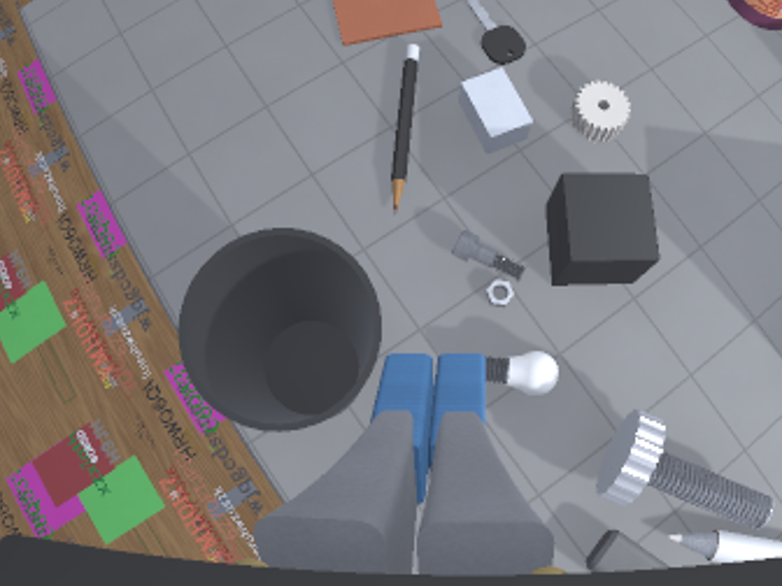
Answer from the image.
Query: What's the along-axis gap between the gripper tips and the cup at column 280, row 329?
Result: about 20.3 cm
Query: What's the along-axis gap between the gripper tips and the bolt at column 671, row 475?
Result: about 15.4 cm
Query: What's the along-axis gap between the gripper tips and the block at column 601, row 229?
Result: about 21.6 cm
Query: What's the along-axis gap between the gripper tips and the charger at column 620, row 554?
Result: about 13.8 cm
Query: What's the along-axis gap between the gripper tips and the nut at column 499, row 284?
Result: about 23.1 cm
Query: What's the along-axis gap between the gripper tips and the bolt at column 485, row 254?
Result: about 23.5 cm
